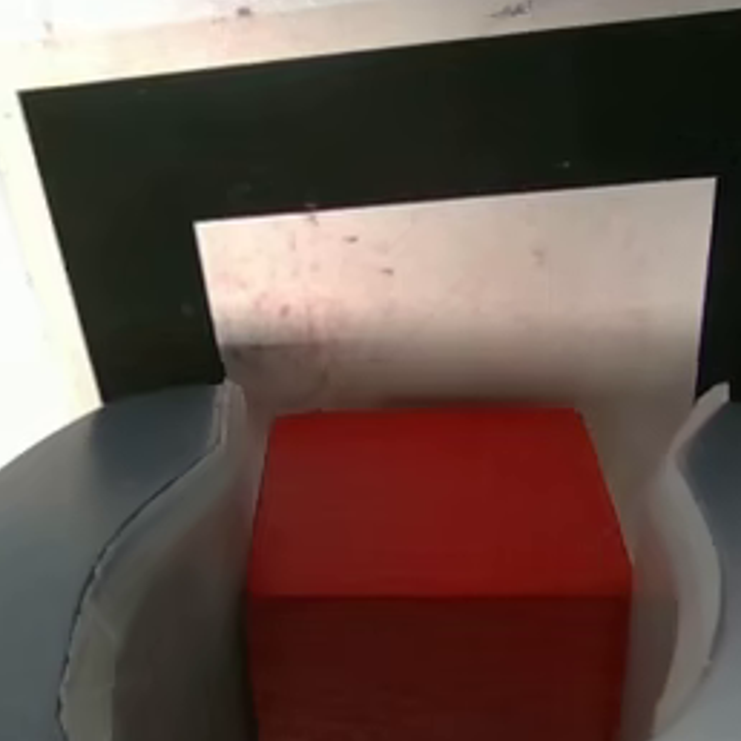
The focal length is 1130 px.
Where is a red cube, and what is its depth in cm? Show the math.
Pixel: (440, 564)
Edges: (247, 628), (626, 616)
Apparent size = √((626 − 247)² + (628 − 616)²) = 379 px
True size ≈ 3.8 cm
Distance from the camera = focal length × true size / apparent size = 1130 × 3.8 / 379 = 11.3 cm
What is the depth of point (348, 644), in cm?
11.8
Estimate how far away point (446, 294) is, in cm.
14.0
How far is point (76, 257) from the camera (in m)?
0.144
